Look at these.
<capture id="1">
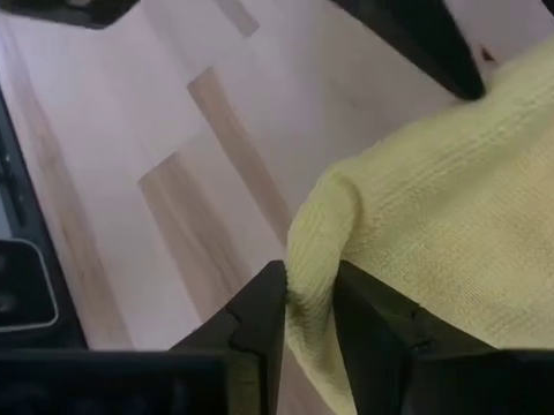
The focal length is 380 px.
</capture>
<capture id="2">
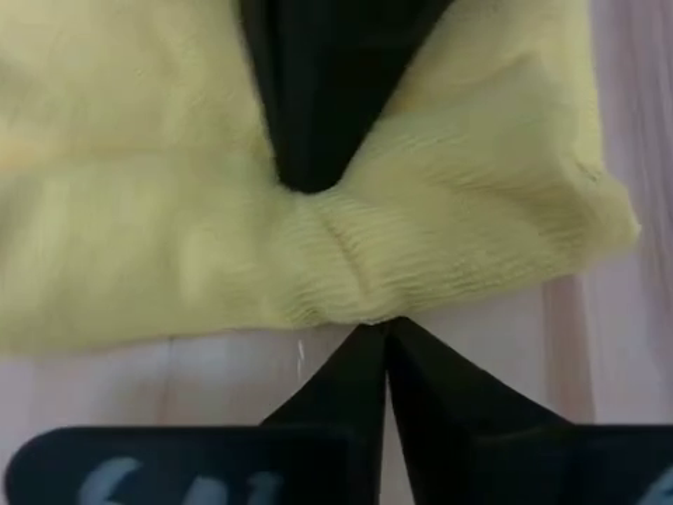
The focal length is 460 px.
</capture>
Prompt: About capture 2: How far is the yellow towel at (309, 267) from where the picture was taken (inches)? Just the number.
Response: 3.7

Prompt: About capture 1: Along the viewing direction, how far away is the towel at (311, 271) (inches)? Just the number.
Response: 3.8

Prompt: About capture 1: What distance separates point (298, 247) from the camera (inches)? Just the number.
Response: 4.0

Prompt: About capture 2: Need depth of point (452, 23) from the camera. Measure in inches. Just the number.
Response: 4.1

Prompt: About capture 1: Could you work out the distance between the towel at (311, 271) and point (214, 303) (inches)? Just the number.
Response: 2.6

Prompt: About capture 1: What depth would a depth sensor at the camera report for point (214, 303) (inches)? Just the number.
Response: 5.9

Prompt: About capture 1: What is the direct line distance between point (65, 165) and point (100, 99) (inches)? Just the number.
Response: 1.6

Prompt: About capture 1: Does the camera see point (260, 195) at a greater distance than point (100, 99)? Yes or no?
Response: no

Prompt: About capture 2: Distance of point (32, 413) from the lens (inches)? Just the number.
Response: 3.8

